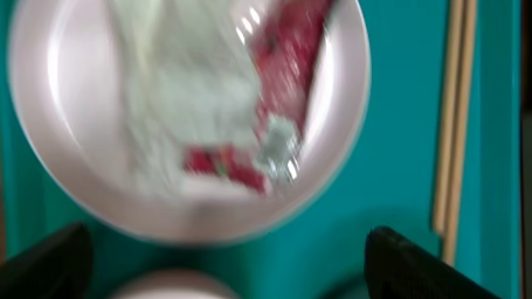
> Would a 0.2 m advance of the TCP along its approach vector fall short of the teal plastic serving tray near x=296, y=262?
no
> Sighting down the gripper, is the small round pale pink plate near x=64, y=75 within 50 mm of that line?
no
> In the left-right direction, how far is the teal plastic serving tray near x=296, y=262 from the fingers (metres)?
0.040 m to the right
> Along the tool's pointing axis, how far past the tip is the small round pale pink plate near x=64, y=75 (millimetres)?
about 113 mm
